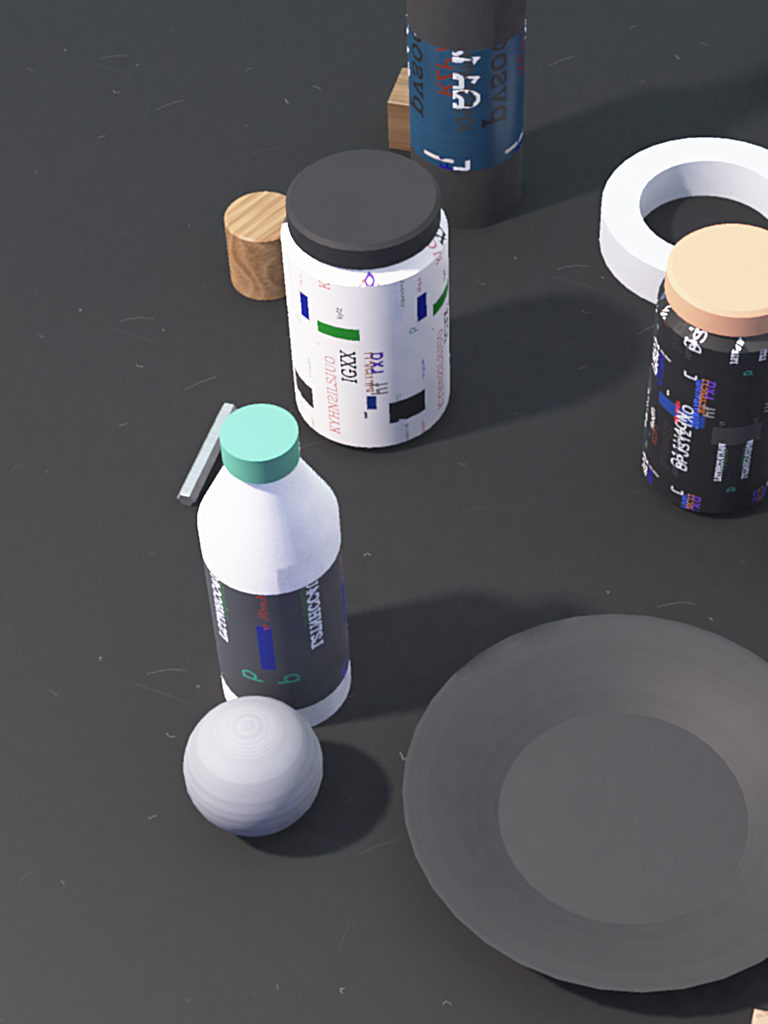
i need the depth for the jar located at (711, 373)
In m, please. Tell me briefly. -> It's 0.860 m away.
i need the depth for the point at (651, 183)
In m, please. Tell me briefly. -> It's 1.061 m away.
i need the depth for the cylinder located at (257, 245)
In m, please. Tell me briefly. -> It's 1.011 m away.
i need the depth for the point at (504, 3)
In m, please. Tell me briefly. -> It's 0.972 m away.
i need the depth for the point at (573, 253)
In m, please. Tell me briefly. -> It's 1.057 m away.
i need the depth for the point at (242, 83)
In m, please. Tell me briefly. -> It's 1.164 m away.
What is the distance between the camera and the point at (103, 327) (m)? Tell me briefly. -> Close to 1.031 m.
